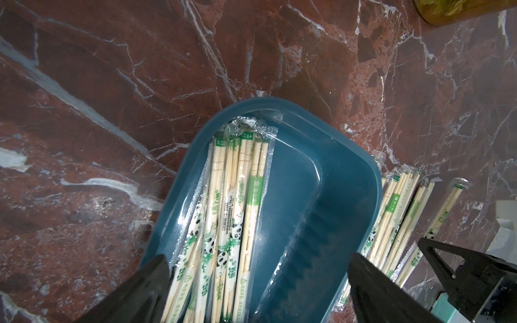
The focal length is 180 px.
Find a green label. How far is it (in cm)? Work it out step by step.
Position in the image: (255, 181)
Opposite edges: (253, 205), (257, 176)
Apparent size = √((257 - 253)² + (205 - 176)²) = 29 px
Real size ≈ 2.6 cm
Distance from the camera = focal length · real size / apparent size = 180 · 2.6 / 29 = 16.1 cm
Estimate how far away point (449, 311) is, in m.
0.415
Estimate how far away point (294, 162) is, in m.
0.188
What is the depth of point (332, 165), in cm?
17.6
